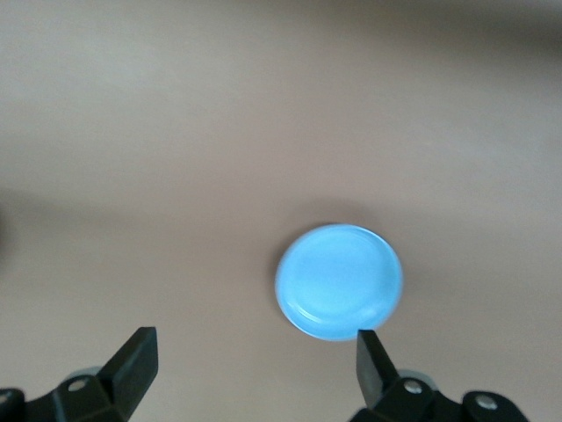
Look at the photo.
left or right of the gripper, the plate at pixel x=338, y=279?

Right

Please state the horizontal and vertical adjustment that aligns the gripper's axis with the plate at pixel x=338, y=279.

10.5 cm right, 9.5 cm down

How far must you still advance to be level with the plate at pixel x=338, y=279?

About 38.5 cm

